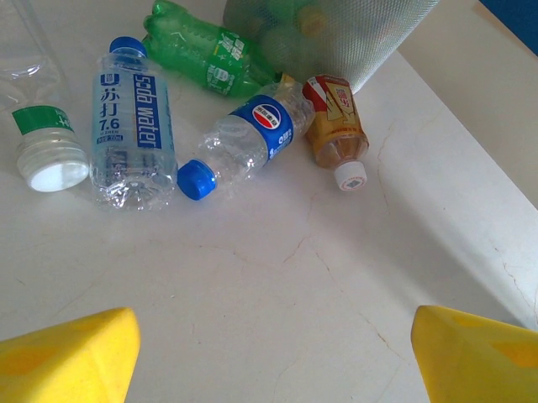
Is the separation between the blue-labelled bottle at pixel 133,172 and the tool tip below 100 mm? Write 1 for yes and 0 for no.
0

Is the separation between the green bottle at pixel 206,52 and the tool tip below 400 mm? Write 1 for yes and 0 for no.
1

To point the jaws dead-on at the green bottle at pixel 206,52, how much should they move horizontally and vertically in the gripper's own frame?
left by 65 mm, up by 64 mm

